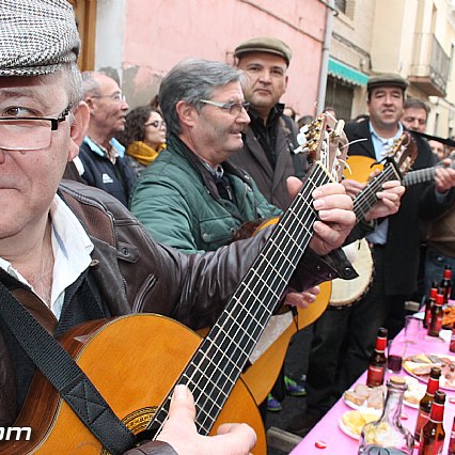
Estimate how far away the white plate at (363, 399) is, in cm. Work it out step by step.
Edges: (342, 397), (384, 399)
Actual span ≈ 17.9 cm
Span in pixels = √((384 - 342)² + (399 - 397)²) = 42 px
Focal length ≈ 550 px
Depth = focal length · actual span / span in pixels = 550 · 17.9 / 42 = 234.4 cm
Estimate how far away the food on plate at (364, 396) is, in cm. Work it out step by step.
Edges: (342, 396), (384, 398)
Actual span ≈ 18.2 cm
Span in pixels = √((384 - 342)² + (398 - 396)²) = 42 px
Depth = focal length · actual span / span in pixels = 550 · 18.2 / 42 = 238.3 cm
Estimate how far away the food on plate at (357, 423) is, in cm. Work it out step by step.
Edges: (339, 420), (378, 420)
Actual span ≈ 15.8 cm
Span in pixels = 378 - 339 = 39 px
Depth = focal length · actual span / span in pixels = 550 · 15.8 / 39 = 222.8 cm
